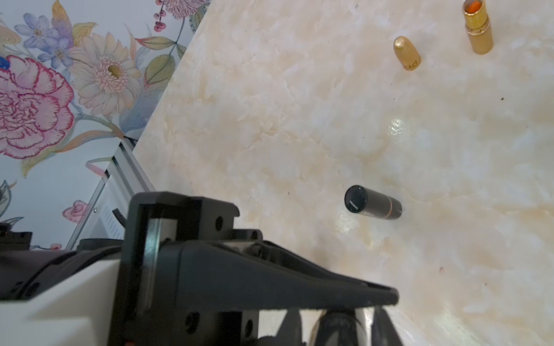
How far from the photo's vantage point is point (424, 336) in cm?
25.3

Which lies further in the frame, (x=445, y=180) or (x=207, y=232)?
(x=445, y=180)

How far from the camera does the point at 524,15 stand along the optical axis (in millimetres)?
236

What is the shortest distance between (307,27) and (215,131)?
7.71 inches

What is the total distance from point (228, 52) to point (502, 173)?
418mm

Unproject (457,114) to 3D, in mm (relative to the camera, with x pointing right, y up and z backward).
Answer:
(165, 50, -262)

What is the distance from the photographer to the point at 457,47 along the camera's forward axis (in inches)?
10.66

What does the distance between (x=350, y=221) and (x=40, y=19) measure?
52.7 centimetres

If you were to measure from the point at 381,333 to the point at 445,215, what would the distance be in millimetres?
208

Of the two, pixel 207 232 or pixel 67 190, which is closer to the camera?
pixel 207 232

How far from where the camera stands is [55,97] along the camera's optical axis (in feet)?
1.92

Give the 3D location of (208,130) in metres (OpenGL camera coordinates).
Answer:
(-0.098, 0.061, -0.504)

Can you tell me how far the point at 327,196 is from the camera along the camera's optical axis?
342 mm

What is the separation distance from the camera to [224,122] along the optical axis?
1.589 ft

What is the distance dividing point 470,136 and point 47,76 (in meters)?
0.62

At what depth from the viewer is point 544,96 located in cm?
21.7

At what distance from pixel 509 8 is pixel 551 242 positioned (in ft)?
0.63

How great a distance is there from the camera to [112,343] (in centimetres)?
12.6

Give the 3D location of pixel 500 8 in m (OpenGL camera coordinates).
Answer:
(0.204, 0.141, -0.250)

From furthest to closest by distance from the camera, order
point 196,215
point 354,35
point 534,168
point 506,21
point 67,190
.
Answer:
1. point 67,190
2. point 354,35
3. point 506,21
4. point 534,168
5. point 196,215

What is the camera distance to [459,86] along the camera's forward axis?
265 millimetres

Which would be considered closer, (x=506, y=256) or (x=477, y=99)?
(x=506, y=256)

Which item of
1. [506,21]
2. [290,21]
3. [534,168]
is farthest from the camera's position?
[290,21]
